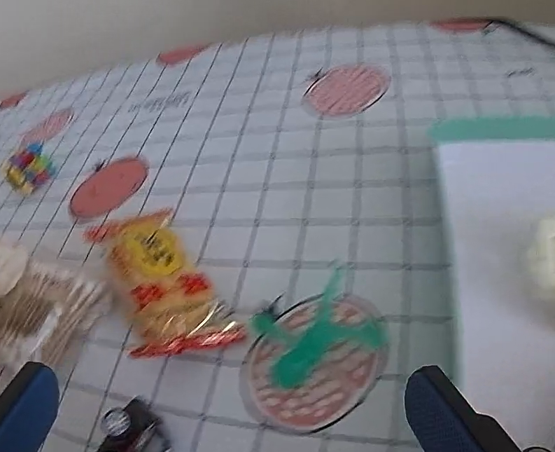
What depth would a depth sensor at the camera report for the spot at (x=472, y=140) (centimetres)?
It's about 23.1cm away.
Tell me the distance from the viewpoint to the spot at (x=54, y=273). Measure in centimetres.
Roughly 23.4cm from the viewpoint.
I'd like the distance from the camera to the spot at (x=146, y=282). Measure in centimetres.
I'd say 20.4cm.
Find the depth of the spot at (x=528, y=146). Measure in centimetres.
About 22.5cm from the camera.
